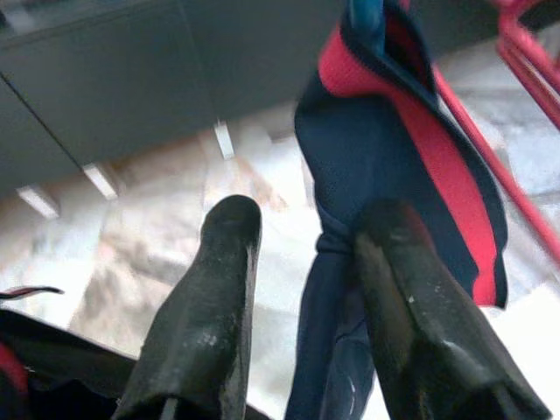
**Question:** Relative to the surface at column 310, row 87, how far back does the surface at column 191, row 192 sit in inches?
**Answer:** 35.1 in.

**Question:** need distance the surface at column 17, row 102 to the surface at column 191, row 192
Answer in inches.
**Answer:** They're about 17.6 in apart.

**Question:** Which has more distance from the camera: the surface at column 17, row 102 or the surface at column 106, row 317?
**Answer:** My answer is the surface at column 106, row 317.

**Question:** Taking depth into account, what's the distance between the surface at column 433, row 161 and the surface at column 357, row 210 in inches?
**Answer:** It comes to 1.2 in.

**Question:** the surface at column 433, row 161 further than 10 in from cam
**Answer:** No.

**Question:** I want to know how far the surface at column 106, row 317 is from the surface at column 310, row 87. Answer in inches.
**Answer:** Looks like 33.7 in.

